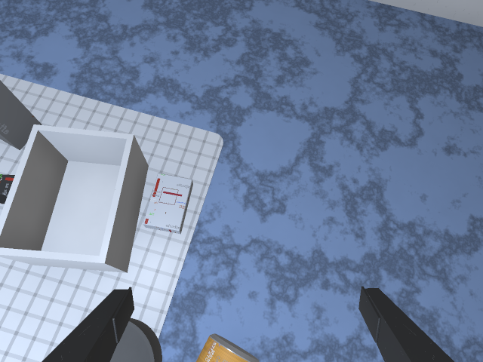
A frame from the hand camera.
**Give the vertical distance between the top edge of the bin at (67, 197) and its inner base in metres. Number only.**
0.09

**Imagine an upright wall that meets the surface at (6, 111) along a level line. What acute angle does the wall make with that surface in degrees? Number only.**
0

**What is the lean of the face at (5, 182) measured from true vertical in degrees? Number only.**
90

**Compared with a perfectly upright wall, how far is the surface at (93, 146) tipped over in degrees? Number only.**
0

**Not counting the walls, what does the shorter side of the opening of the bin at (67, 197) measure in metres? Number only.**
0.10

